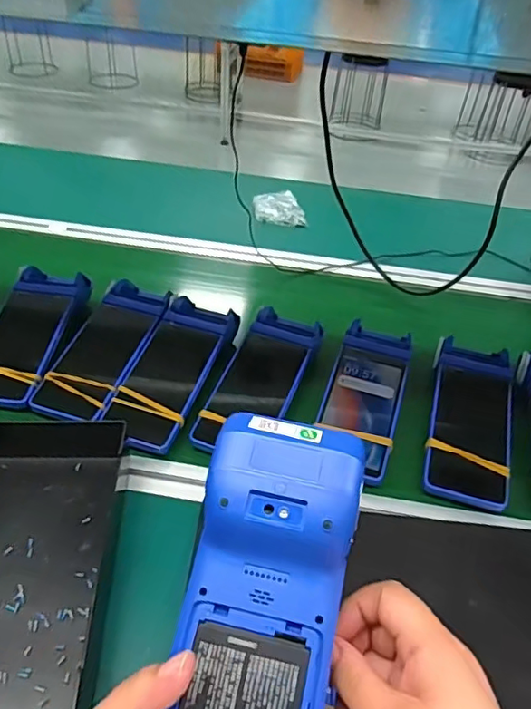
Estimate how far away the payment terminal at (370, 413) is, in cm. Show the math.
Opposite edges: (409, 334), (369, 486)
Real size: about 17.6 cm
Size in pixels = sqrt((409 - 369)^2 + (486 - 334)^2) = 157 px
Focal length: about 550 px
Distance = focal length * real size / size in pixels = 550 * 17.6 / 157 = 61.7 cm
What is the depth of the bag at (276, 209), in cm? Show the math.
Opposite edges: (252, 211), (304, 211)
Real size: about 9.2 cm
Size in pixels = 304 - 252 = 52 px
Distance = focal length * real size / size in pixels = 550 * 9.2 / 52 = 97.3 cm
